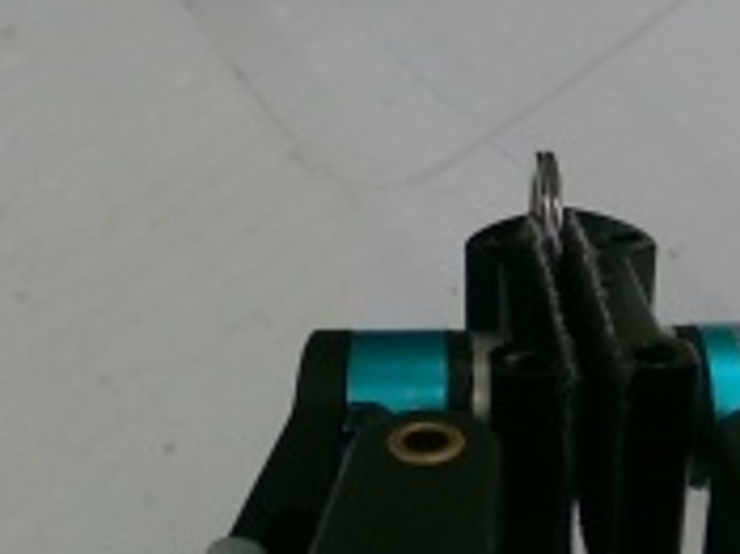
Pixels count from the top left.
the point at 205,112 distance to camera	0.263 metres.
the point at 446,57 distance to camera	0.243 metres.
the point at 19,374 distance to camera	0.237 metres.
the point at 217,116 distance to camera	0.260 metres.
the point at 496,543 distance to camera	0.061 metres.
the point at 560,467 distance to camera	0.081 metres.
